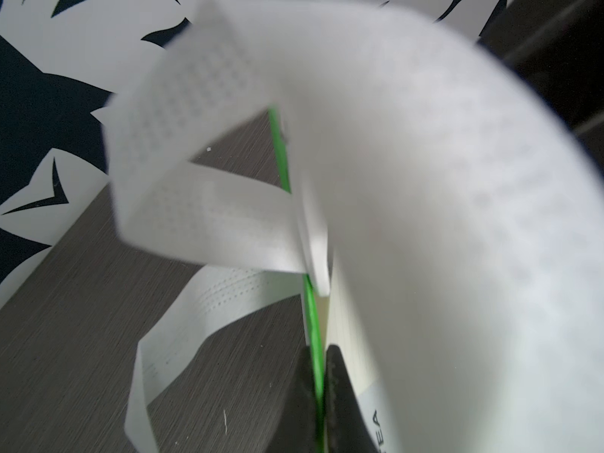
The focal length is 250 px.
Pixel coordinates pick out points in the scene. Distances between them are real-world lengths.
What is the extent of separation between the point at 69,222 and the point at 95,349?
0.615ft

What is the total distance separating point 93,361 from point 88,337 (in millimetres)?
29

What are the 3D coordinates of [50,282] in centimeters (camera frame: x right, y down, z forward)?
(-34.1, 7.1, 36.8)

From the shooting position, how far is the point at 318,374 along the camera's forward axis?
0.259 feet

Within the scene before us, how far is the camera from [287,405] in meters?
0.069

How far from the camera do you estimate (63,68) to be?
1.083 feet

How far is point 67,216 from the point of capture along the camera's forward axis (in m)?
0.399

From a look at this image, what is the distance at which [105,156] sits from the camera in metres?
0.413

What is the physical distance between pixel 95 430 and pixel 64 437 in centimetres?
3.3

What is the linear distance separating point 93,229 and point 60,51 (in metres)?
0.217

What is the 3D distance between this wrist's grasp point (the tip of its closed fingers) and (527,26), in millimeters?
110

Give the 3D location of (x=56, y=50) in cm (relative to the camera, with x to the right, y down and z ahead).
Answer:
(-29.7, -20.1, 31.7)

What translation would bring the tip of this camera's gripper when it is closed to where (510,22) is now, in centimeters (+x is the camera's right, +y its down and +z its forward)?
(4.4, -9.2, -4.1)

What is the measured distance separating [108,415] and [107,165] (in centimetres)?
32.8

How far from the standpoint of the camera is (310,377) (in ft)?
0.253

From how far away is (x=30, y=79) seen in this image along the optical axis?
1.014ft

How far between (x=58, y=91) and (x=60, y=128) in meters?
0.044

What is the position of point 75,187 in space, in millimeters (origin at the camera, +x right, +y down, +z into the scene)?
(-336, -55, 395)

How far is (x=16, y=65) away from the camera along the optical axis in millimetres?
294

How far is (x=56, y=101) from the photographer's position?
1.104 feet
